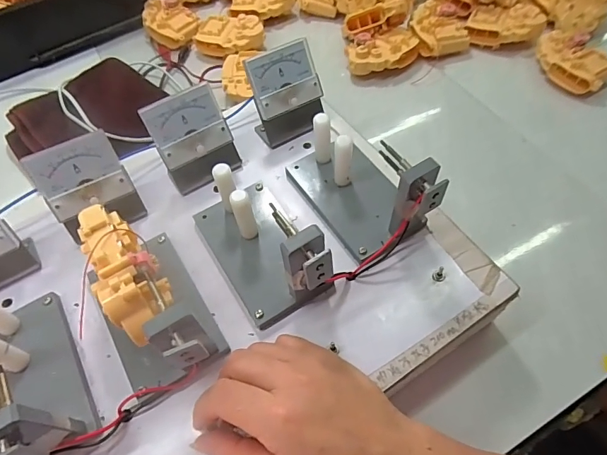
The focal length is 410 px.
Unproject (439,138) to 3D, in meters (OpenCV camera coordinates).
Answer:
(0.164, -0.106, 0.496)

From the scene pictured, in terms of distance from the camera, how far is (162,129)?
1.152 ft

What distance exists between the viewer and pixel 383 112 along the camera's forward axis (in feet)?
1.741

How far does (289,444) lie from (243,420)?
0.097 ft

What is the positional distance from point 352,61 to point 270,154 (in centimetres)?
22.0

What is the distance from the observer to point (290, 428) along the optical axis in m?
0.225

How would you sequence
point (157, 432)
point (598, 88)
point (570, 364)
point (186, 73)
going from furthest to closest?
point (186, 73), point (598, 88), point (570, 364), point (157, 432)

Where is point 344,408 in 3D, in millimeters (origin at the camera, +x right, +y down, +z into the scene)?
(24, 105, 241)

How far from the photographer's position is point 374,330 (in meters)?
0.307

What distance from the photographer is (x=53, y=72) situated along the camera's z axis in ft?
1.988

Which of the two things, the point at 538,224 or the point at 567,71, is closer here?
the point at 538,224

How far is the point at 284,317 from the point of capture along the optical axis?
0.311 meters

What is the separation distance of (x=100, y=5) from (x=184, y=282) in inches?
22.54

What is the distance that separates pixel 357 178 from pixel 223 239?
0.129 metres

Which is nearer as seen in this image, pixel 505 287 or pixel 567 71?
pixel 505 287

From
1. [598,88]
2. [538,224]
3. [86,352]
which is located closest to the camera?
[86,352]

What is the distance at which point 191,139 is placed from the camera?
36.3cm

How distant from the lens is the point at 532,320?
37.7 cm

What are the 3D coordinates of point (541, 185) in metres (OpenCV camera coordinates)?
(0.256, -0.045, 0.446)

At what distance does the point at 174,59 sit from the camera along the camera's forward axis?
60.1 cm

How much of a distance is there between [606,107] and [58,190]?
23.73 inches

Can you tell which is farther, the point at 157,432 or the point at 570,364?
the point at 570,364

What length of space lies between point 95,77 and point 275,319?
1.437 ft
